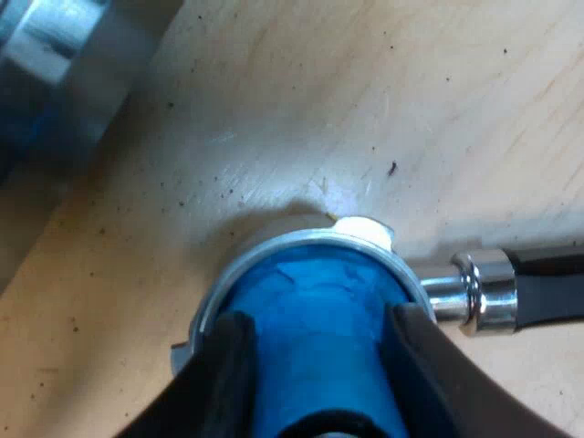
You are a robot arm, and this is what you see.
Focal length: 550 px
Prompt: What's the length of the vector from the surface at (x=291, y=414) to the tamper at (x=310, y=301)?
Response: 3.1 cm.

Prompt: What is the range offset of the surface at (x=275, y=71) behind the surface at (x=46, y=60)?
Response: 5.4 cm.

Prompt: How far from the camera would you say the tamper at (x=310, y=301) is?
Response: 11.0 cm.

